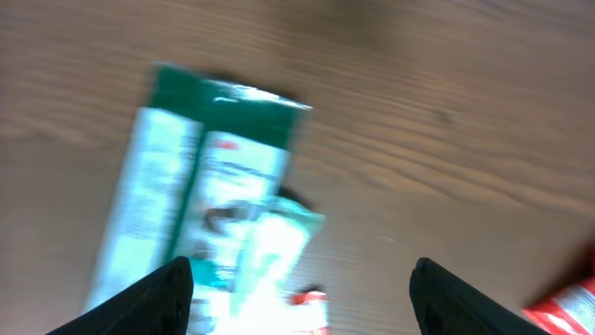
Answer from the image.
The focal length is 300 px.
[INFO] finger alignment to the red snack bag @ (562, 314): 27.9 centimeters right, then 20.7 centimeters down
[INFO] measured depth of the red snack bag @ (562, 314): 31.7 centimeters
